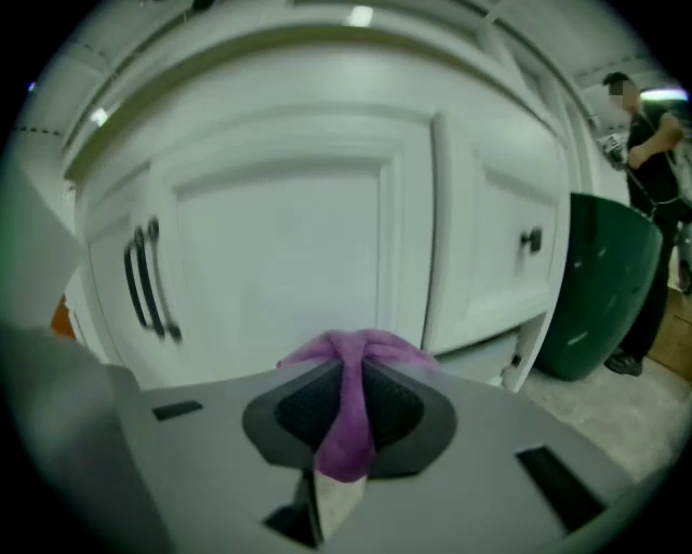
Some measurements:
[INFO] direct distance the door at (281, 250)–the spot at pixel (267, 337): 86 millimeters
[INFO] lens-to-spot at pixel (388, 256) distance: 135 millimeters
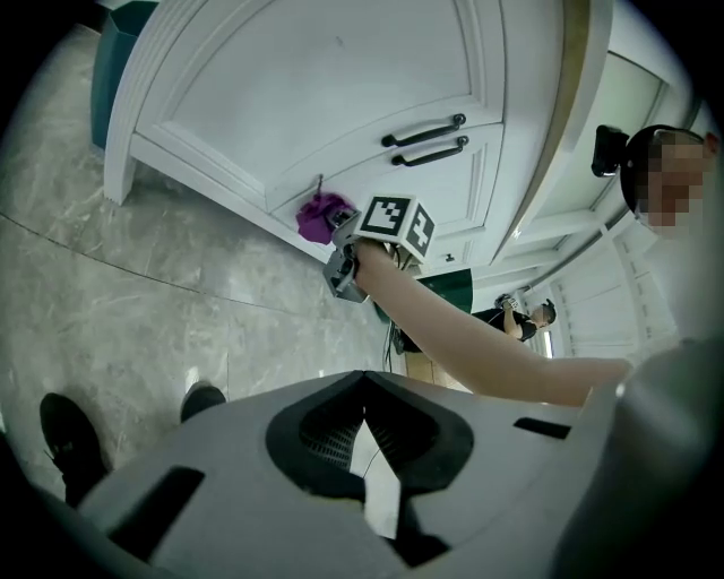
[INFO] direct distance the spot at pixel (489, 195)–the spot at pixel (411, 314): 336 millimeters
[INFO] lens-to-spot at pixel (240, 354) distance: 382 millimeters
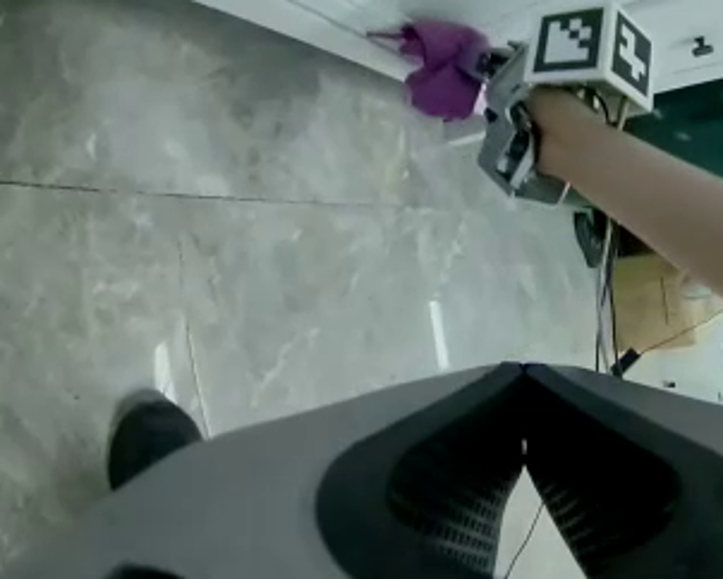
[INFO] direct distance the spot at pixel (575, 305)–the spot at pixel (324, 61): 1231 millimeters
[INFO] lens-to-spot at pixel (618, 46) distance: 152 millimeters
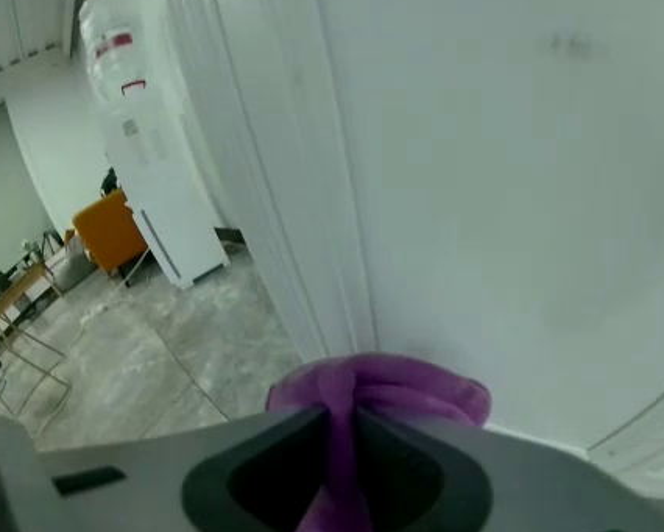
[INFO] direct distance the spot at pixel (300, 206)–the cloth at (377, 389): 102 millimeters
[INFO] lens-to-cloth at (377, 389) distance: 100 millimeters
